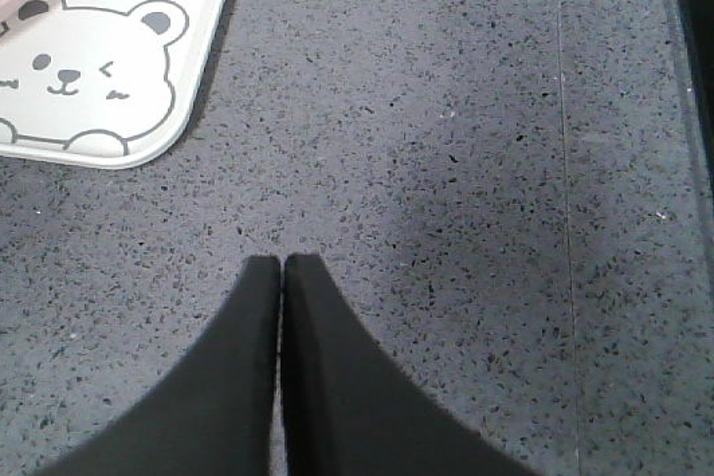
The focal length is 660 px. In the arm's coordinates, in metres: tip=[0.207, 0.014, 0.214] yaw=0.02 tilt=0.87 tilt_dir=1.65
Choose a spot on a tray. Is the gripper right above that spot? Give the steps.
Tray: pixel (86, 79)
Where the gripper would land: (301, 411)
Offset right in the image ≈ -0.108 m
Offset up in the image ≈ 0.158 m
Image right, in the arm's axes = (cos(yaw), sin(yaw)) = (cos(0.02), sin(0.02)) = (1.000, 0.020)
Image up, in the arm's axes = (-sin(yaw), cos(yaw)) = (-0.020, 1.000)
Move = offset right × image right + offset up × image up = -0.108 × (1.000, 0.020) + 0.158 × (-0.020, 1.000) = (-0.111, 0.156) m
New position = tip + move = (0.207, 0.014) + (-0.111, 0.156) = (0.096, 0.170) m
Distance to move = √((-0.111)² + 0.156²) = 0.191 m
Lined up (within 0.02 m)? 0.191 ≥ 0.02, so no
